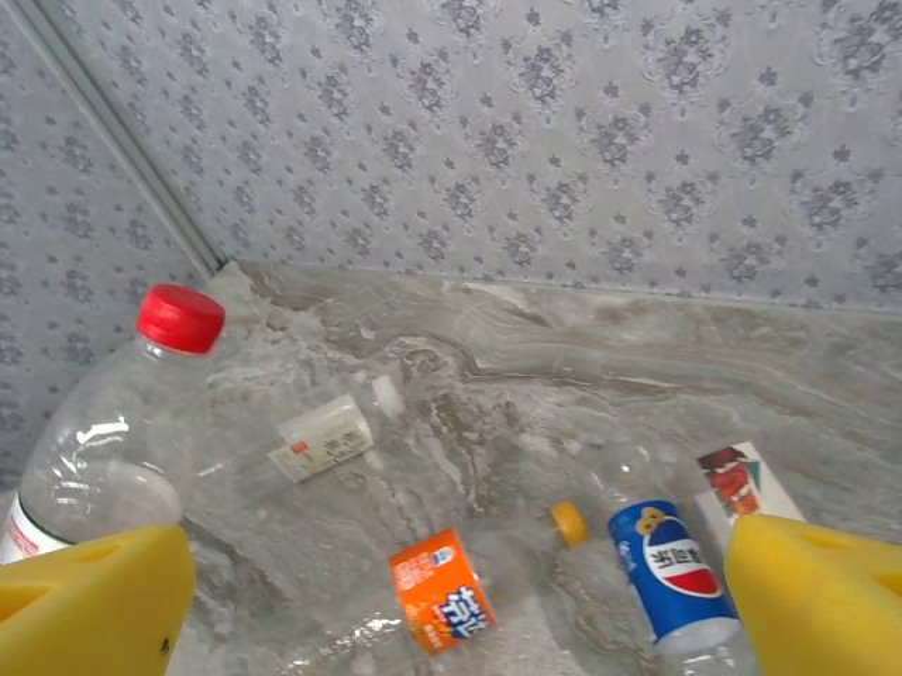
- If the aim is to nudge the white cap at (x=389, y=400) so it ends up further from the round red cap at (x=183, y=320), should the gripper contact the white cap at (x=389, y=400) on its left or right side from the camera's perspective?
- left
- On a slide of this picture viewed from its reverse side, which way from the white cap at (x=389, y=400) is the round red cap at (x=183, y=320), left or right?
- right
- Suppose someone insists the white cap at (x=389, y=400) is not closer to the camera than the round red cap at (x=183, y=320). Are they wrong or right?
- right
